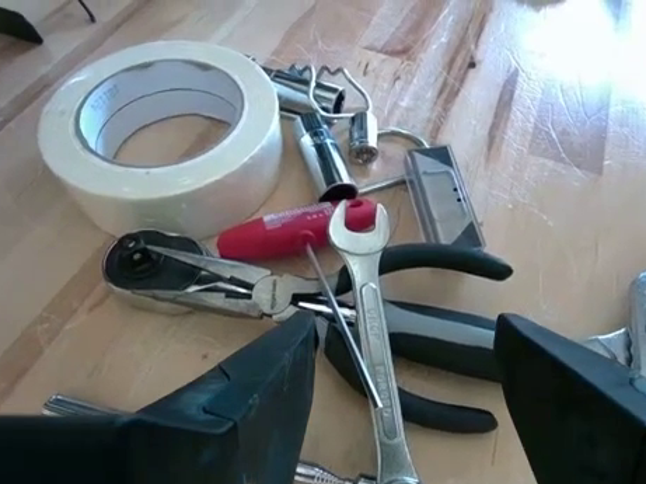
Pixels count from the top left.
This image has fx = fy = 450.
Query: Which direction would be a mistaken instruction for sliding from the red-handled driver over to the white tape roll in this image, left or right?
Result: right
Query: Suppose an object were set at the exact midpoint of the white tape roll and the red-handled driver. Would it show up right of the white tape roll in the image?
Result: yes
